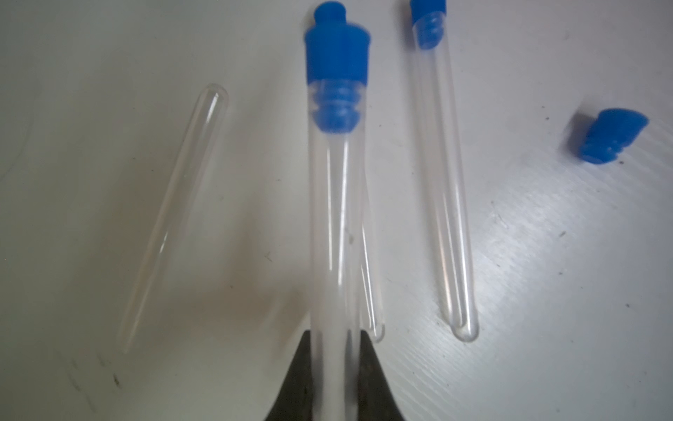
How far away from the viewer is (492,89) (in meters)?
0.118

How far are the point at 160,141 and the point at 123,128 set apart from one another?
0.025 metres

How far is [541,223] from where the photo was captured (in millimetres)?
120

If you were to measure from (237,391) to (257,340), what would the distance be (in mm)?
33

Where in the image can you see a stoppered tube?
[330,218]

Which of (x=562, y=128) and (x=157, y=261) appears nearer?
(x=562, y=128)

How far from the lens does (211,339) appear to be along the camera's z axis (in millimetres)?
140

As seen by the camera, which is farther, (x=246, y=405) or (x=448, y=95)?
(x=246, y=405)

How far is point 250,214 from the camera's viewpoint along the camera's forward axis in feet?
0.438

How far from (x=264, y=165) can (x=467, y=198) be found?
0.110 m

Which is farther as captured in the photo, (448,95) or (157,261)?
(157,261)

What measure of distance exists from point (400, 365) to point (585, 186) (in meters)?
0.129

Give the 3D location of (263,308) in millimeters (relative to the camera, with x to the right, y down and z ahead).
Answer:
(-42, 53, 136)

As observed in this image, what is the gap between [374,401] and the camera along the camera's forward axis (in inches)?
2.25

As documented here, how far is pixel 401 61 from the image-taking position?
0.121m

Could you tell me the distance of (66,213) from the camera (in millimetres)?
145

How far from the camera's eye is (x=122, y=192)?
0.141m

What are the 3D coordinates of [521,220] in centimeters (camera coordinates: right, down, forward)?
(9.6, 0.5, 12.1)
